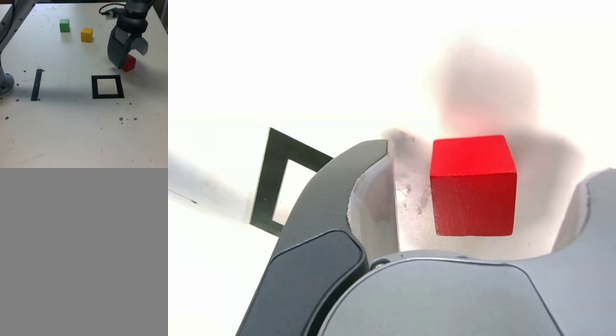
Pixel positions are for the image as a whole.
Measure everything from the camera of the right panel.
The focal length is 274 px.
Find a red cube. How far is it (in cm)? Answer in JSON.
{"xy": [474, 185], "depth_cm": 12.1}
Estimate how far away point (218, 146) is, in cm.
19.9
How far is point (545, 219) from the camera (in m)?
0.182
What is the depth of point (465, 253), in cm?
21.2
